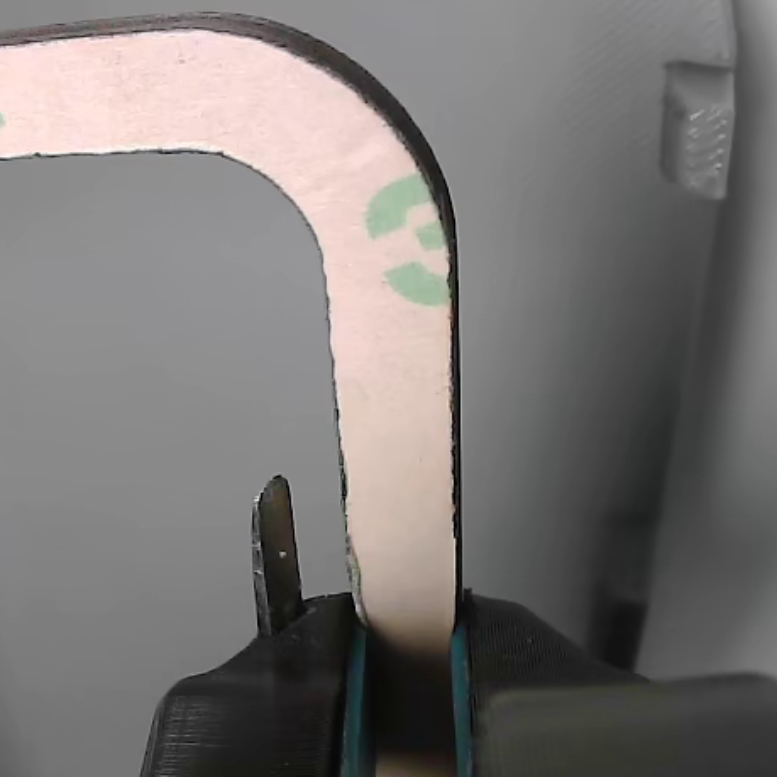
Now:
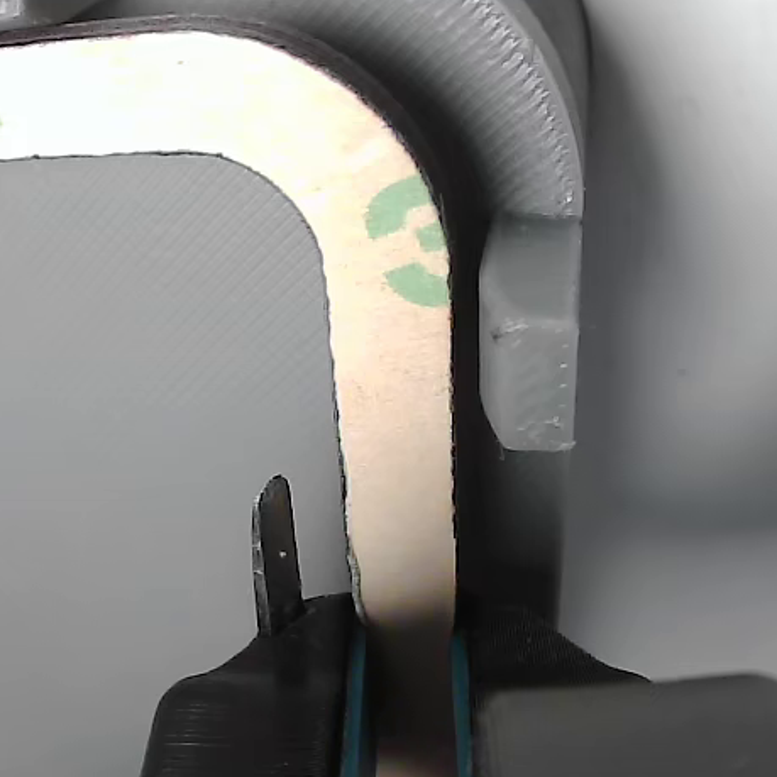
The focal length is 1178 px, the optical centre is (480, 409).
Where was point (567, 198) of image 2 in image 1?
[725, 55]
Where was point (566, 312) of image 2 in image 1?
[726, 103]
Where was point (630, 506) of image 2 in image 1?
[733, 370]
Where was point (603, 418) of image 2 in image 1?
[720, 289]
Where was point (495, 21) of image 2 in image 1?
out of view
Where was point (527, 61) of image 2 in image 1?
out of view
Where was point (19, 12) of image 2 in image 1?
out of view
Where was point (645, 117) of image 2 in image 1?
[773, 48]
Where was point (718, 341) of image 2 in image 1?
out of view
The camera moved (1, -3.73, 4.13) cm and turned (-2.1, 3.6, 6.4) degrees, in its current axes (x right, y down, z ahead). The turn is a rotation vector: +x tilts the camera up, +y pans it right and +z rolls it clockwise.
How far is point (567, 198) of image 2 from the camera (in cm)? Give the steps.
Same point in image 1: (725, 55)
Lens distortion: too large to triangulate
Depth ≈ 11.0 cm
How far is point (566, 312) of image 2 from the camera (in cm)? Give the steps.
Same point in image 1: (726, 103)
Lens distortion: too large to triangulate
Depth ≈ 9.5 cm
